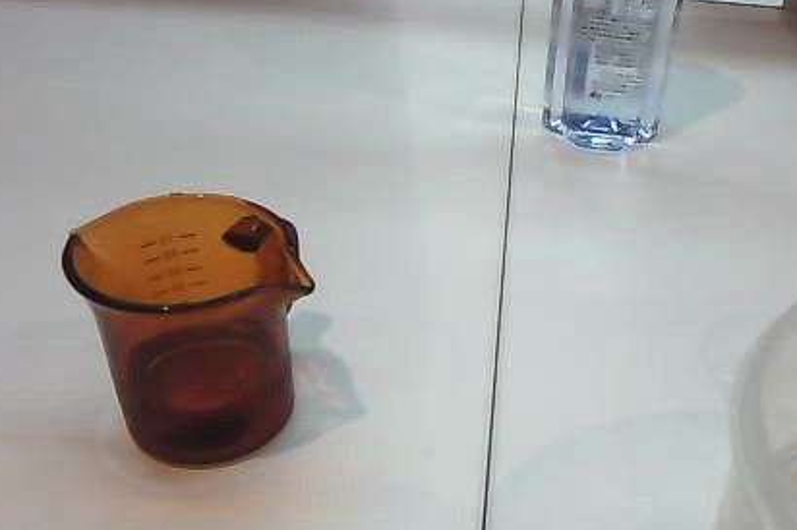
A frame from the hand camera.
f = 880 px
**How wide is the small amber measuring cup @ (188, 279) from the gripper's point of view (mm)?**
57 millimeters

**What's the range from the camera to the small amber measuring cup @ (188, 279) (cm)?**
27.1 centimeters

